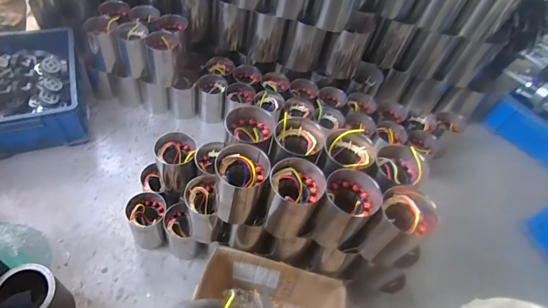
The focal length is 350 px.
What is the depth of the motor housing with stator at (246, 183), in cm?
64.8
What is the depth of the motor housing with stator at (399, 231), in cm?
63.4
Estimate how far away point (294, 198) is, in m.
0.609
